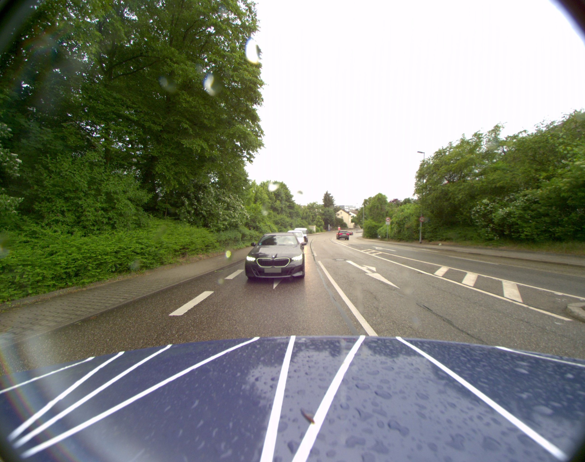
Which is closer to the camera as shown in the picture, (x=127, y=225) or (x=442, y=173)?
(x=127, y=225)

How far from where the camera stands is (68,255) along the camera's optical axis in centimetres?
492

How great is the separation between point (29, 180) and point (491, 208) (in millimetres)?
23120

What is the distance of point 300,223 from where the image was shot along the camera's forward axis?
2297 inches

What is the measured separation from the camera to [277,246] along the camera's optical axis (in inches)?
321

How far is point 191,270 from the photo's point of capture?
8286mm

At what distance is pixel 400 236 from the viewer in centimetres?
2838

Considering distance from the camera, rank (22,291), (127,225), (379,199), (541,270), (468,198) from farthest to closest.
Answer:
(379,199), (468,198), (541,270), (127,225), (22,291)

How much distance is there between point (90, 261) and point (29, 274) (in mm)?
1068

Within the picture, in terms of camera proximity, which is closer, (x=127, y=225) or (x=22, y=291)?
(x=22, y=291)

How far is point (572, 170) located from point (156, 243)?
773 inches

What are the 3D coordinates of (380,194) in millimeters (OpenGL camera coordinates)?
(20219, 9031, -47849)

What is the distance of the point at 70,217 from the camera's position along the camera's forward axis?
5851 mm

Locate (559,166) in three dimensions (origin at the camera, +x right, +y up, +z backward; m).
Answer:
(15.16, 3.81, -11.70)

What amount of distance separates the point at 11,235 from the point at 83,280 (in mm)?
1890

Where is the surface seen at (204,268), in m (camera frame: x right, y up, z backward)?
(-3.79, -1.49, -8.76)

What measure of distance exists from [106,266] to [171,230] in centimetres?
422

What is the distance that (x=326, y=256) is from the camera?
13045 millimetres

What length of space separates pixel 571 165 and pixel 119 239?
19.3m

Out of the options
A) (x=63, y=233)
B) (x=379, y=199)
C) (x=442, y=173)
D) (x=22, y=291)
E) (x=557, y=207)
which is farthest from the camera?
(x=379, y=199)

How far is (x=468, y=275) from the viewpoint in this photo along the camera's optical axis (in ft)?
24.2

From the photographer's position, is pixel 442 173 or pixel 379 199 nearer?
pixel 442 173

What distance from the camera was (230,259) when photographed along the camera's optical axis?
11.1 m
